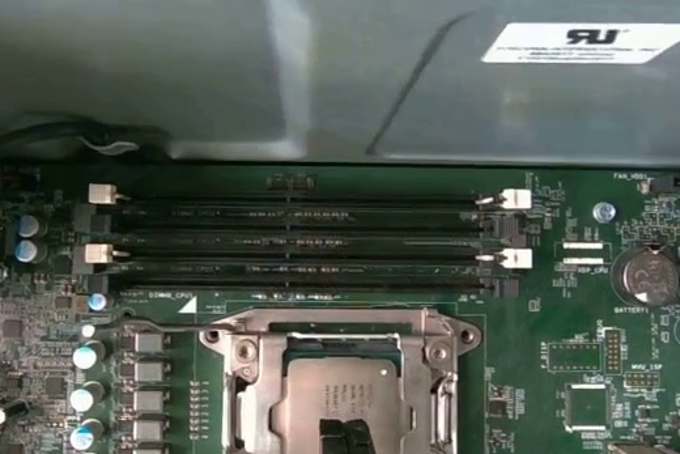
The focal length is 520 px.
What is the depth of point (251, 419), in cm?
18.1
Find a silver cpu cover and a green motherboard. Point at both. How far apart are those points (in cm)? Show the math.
Silver cpu cover: at (290, 380), depth ≈ 18.2 cm
Green motherboard: at (590, 370), depth ≈ 19.1 cm
Offset across the image ≈ 11.1 cm
Depth offset = 19.1 - 18.2 = 0.9 cm
Total distance = √(offset across the image² + depth offset²) = √(11.1² + 0.9²) = 11.1 cm
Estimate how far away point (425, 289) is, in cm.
18.9
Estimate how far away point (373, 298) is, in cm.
19.0
